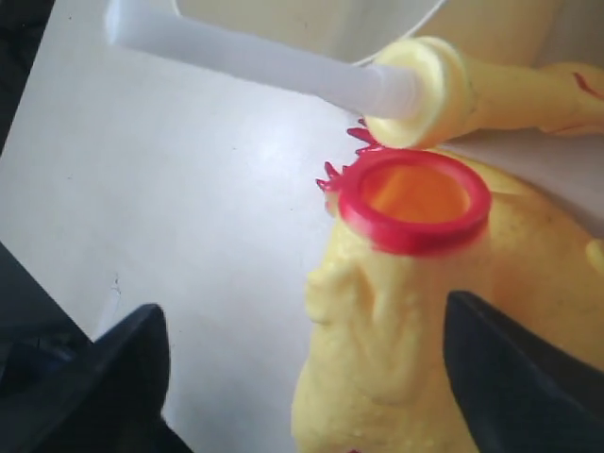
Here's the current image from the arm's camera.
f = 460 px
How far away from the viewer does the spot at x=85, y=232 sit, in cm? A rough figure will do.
54 cm
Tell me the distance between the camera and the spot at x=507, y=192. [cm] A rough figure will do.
24 cm
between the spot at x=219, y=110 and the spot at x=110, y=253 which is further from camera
The spot at x=110, y=253
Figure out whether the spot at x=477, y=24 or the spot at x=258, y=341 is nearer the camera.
The spot at x=477, y=24
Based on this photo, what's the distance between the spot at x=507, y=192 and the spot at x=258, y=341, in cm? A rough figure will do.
22 cm
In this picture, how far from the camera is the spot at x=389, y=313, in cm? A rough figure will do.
10 cm
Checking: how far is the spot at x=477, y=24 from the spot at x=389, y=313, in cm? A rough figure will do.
15 cm
